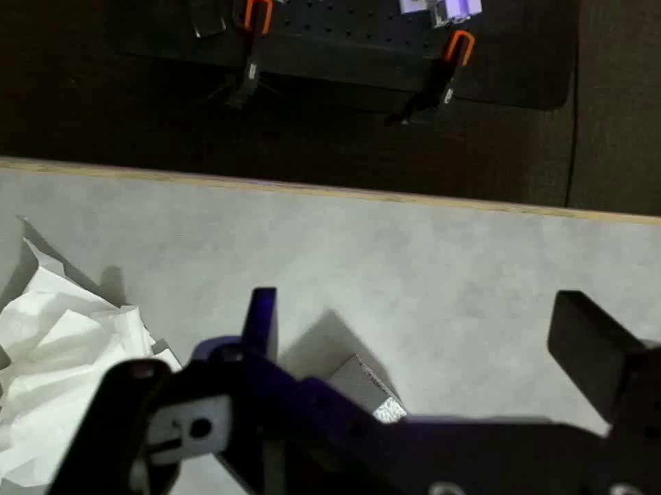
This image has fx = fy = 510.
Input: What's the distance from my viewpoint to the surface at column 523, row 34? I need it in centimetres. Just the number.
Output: 67.5
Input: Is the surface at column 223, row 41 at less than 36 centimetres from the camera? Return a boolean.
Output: false
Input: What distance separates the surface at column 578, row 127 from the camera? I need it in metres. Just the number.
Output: 1.539
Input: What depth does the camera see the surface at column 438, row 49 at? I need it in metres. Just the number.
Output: 0.647
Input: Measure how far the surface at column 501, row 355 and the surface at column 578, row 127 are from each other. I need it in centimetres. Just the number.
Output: 109.9
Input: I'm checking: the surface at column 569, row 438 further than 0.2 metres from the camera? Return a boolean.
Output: false
